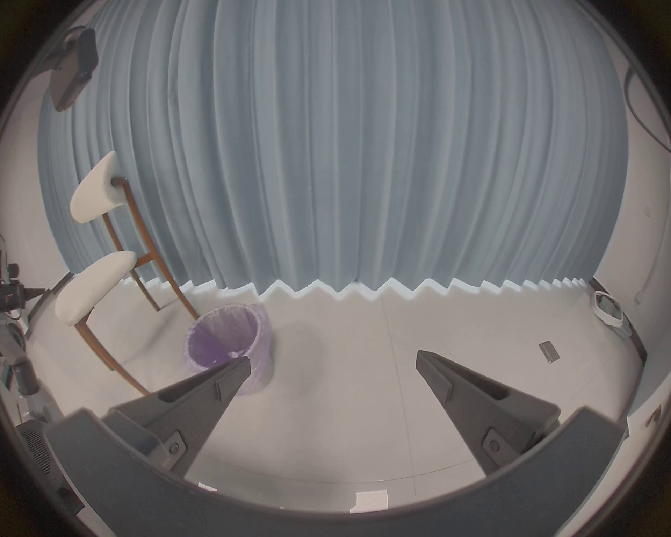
Q1. Estimate, in the real 3D scene, the distance from pixel <309, 210> to pixel <203, 318>. Answer in centimetres. Use a full sentence.
A1. The direct distance between pixel <309, 210> and pixel <203, 318> works out to 54.5 cm.

Q2. Need depth of pixel <309, 210> from the camera. Answer in centimetres. Use a full sentence.
A2. The camera is separated from pixel <309, 210> by 71.0 cm.

Q3. Which is nearest the camera out of pixel <348, 396> and pixel <412, 238>? Use a full sentence.
A3. Depth-wise, of pixel <348, 396> and pixel <412, 238>, the nearer is pixel <348, 396>.

